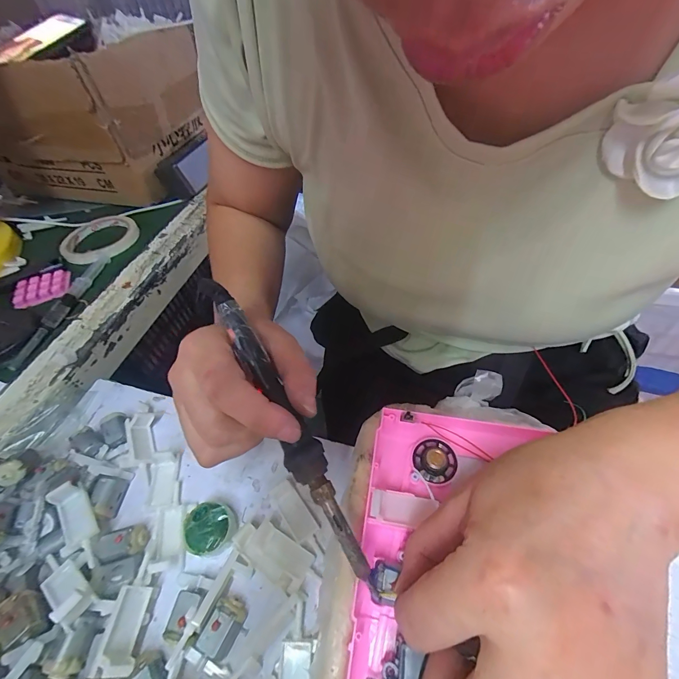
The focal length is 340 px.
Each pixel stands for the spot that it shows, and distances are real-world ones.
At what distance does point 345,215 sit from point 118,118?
1.310 ft

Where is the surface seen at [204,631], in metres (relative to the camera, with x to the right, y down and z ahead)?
(-0.079, 0.170, 0.200)

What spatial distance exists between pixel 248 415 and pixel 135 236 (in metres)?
0.437

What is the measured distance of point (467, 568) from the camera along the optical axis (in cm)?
12.4

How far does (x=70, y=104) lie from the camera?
1.590 feet

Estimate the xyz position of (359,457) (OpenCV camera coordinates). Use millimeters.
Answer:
(13, 79, 229)

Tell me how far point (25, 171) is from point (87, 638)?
2.144 ft

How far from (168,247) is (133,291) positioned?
0.080m

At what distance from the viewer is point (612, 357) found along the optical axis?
0.360 meters

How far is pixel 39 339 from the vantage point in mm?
362

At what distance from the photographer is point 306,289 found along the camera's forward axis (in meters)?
0.720

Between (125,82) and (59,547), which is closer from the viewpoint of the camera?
(59,547)

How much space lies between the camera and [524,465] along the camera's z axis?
0.148 meters

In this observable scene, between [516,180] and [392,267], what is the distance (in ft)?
0.296

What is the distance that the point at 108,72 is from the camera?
16.55 inches

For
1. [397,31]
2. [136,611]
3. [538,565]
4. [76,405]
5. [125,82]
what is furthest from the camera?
[125,82]

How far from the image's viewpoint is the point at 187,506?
0.255 meters

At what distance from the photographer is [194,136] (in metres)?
0.579

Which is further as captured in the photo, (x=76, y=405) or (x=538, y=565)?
(x=76, y=405)

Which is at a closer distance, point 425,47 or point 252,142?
point 425,47

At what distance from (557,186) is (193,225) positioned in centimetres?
43.3

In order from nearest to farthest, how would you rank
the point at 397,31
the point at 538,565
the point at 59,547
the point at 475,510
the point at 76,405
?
the point at 538,565 < the point at 475,510 < the point at 397,31 < the point at 59,547 < the point at 76,405

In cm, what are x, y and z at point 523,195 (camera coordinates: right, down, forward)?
(10.7, -8.4, 19.9)
